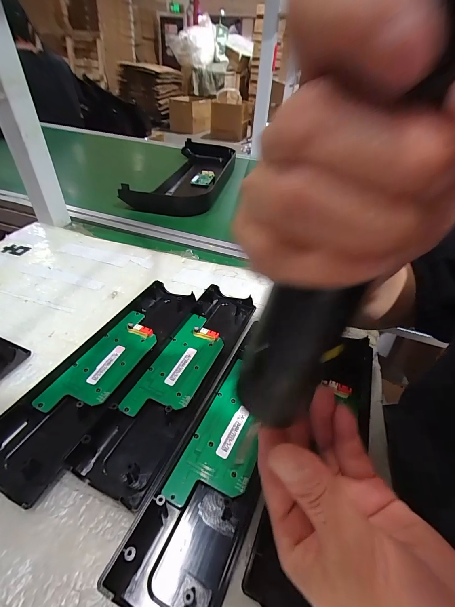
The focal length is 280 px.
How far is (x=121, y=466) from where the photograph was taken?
220mm

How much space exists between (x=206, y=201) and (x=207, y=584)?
0.586m

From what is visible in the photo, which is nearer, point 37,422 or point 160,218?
point 37,422

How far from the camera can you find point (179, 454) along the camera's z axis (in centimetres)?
22.4

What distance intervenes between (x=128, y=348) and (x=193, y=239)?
11.22 inches

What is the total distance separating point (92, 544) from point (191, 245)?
42.1cm

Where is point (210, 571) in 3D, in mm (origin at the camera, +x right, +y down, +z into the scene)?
(-11, 172, 179)

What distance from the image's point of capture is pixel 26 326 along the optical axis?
0.327 metres

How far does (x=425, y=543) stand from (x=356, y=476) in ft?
0.120

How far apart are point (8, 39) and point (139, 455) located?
538 millimetres

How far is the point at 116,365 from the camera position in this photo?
0.283 m

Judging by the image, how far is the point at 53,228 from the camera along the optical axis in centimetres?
50.5

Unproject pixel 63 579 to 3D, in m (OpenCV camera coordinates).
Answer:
(-0.101, 0.171, 0.173)

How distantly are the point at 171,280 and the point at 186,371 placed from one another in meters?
0.170

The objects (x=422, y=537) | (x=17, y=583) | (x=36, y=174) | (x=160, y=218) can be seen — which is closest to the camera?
(x=422, y=537)

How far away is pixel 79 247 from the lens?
0.460 m

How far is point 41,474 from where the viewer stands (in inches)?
8.33

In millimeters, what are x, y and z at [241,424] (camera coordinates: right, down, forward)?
(12, 106, 244)

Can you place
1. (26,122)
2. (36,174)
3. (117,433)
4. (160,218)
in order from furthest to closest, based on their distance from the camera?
1. (160,218)
2. (36,174)
3. (26,122)
4. (117,433)

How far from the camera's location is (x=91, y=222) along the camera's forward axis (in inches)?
21.57

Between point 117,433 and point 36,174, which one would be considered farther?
point 36,174

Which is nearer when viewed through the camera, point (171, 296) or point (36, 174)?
point (171, 296)

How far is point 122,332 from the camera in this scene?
0.314 metres
